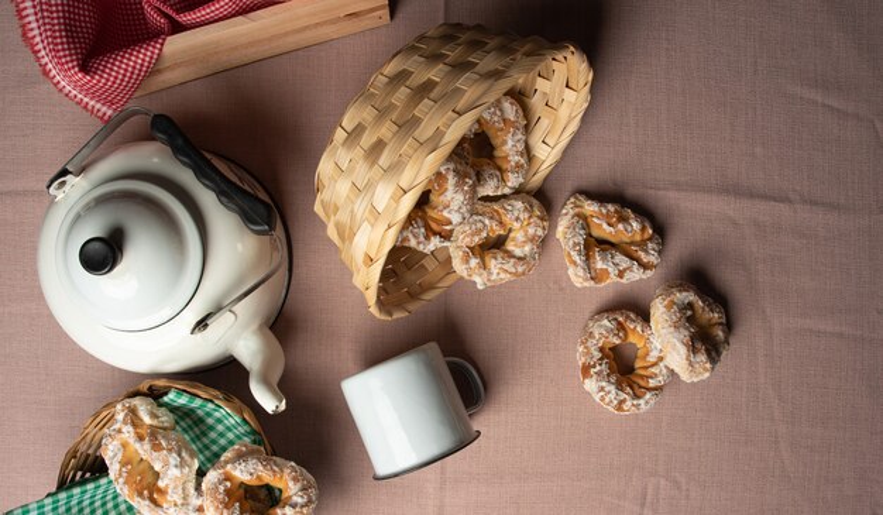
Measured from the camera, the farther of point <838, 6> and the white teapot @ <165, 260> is point <838, 6>.
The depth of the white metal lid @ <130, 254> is 70.4cm.
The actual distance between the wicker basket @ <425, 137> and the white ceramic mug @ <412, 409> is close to 20.8cm.
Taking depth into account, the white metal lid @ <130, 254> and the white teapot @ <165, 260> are 2.3cm apart.
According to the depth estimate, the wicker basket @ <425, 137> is 73.1cm from the camera.
